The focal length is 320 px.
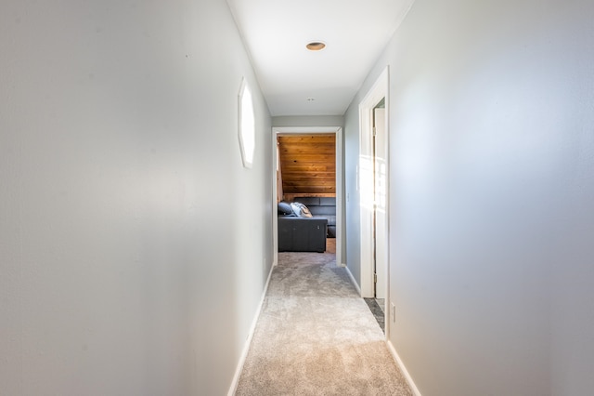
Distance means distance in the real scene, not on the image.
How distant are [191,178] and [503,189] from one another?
3.57ft

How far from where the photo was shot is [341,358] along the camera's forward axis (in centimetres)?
225

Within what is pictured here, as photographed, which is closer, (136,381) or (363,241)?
(136,381)

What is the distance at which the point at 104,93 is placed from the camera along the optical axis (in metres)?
0.66

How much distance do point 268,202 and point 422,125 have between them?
2.69m

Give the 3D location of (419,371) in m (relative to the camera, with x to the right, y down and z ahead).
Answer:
(0.69, 0.97, 1.80)

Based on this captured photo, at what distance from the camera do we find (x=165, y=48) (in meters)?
0.97

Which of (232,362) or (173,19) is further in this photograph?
(232,362)

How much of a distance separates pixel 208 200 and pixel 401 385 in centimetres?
162

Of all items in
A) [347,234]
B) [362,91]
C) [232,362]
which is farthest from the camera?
[347,234]

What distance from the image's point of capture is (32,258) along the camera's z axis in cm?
49

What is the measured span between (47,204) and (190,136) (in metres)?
0.72

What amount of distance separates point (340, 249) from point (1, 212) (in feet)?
14.9

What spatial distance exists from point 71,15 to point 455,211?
1413mm

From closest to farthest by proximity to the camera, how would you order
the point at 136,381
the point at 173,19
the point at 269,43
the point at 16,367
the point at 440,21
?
the point at 16,367
the point at 136,381
the point at 173,19
the point at 440,21
the point at 269,43

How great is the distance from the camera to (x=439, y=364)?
5.02ft

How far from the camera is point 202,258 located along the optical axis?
1.33 m

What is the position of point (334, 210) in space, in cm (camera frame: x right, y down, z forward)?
(102, 34, 867)

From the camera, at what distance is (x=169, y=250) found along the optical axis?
3.26ft

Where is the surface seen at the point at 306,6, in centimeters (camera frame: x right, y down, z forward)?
(6, -110, 184)

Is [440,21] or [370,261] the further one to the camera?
[370,261]

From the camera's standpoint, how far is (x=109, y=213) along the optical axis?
0.68 m

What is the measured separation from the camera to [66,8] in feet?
1.83
